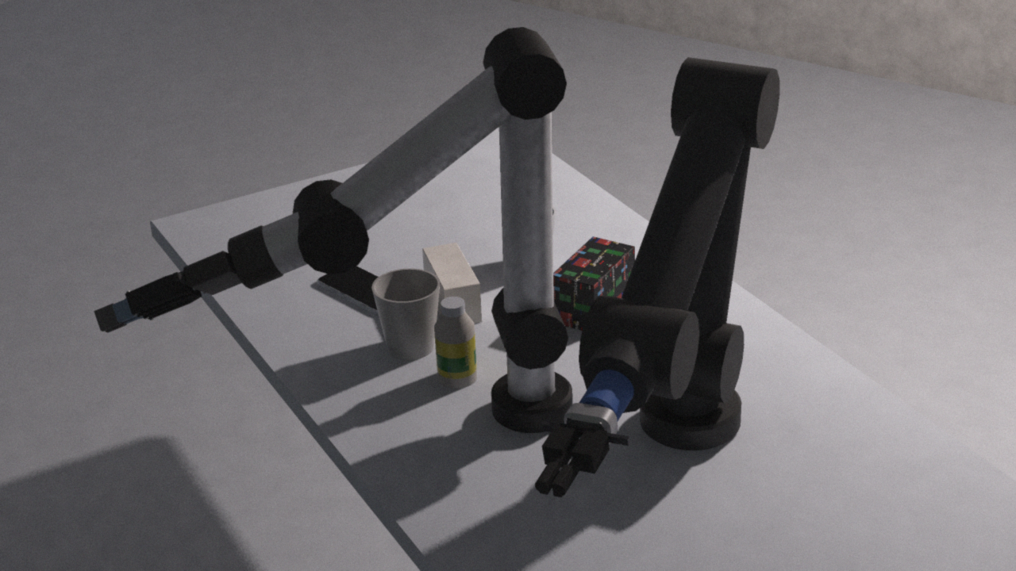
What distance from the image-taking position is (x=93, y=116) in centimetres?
452.5

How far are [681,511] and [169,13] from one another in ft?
12.43

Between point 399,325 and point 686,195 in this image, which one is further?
point 399,325

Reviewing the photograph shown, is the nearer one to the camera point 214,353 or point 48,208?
point 214,353

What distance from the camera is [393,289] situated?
216.5cm

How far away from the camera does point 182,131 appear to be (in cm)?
441.8

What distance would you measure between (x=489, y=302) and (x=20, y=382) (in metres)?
1.48

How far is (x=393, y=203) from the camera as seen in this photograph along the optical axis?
5.900 feet

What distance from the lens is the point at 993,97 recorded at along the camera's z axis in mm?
4387

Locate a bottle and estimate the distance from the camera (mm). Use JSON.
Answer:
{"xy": [455, 345], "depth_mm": 2050}

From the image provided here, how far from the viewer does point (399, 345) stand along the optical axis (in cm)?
213.3

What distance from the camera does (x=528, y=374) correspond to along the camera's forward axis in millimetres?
1969

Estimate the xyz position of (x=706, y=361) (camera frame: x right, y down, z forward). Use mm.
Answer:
(234, 89, 1893)

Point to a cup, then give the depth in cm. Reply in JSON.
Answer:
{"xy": [407, 311], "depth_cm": 209.5}

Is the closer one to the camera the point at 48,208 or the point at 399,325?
the point at 399,325

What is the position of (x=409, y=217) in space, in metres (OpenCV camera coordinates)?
(-0.153, -0.105, 2.499)

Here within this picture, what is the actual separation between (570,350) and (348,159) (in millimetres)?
2172

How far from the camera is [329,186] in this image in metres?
1.82

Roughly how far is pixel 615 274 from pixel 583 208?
325 mm
